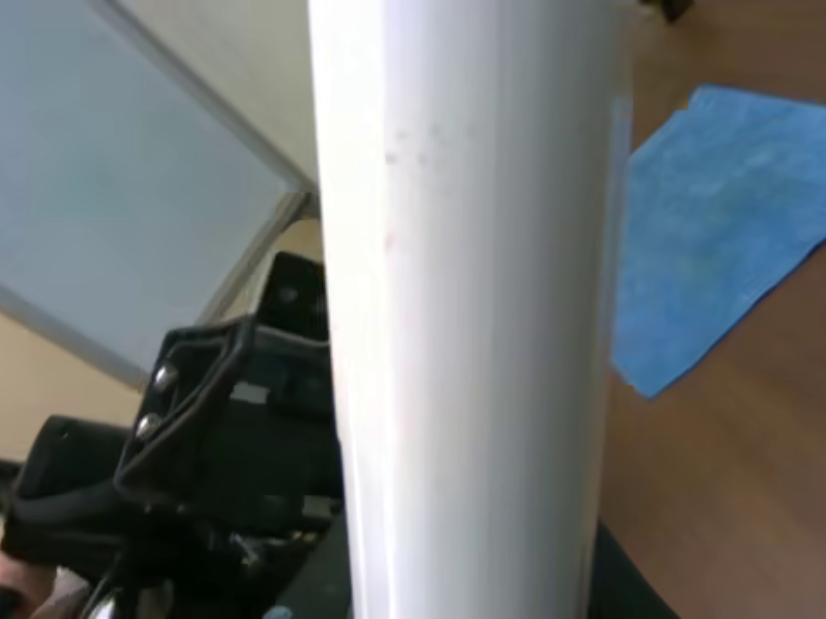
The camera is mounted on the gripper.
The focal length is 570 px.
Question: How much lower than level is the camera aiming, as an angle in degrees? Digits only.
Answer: 26

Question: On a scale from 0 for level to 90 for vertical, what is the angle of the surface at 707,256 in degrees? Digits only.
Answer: 0

